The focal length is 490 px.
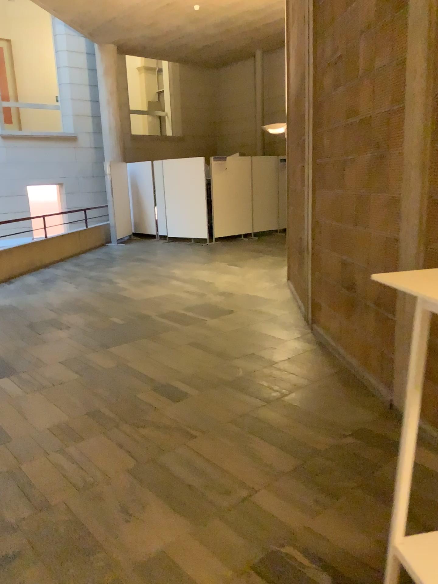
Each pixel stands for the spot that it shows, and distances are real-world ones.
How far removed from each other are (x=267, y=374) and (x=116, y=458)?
142 centimetres

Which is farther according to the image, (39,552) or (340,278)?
(340,278)

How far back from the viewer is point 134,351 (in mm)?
4277

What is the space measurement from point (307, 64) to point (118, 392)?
3.37 meters

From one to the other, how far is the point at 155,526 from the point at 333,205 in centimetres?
283

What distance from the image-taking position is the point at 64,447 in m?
2.78

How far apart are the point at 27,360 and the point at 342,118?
3.23m

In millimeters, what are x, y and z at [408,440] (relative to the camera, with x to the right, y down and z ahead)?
(603, 490, 1541)

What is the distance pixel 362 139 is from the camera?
130 inches

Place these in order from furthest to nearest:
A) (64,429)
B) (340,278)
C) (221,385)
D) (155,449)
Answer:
(340,278), (221,385), (64,429), (155,449)

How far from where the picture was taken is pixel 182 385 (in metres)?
3.54

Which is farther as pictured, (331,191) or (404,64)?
(331,191)

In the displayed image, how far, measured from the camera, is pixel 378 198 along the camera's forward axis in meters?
3.13

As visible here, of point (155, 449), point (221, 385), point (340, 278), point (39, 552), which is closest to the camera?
point (39, 552)

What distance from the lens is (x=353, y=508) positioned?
7.09ft

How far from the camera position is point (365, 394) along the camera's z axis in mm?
3266

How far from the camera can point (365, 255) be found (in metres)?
3.42

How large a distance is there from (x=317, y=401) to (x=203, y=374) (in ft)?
3.08

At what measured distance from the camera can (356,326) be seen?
11.9 ft

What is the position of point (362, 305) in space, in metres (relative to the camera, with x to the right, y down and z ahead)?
(1.04, 0.14, 3.48)

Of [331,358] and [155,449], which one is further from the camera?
[331,358]

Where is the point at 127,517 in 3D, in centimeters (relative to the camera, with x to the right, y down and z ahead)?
(-41, 104, 218)

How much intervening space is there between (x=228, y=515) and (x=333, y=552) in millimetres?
476
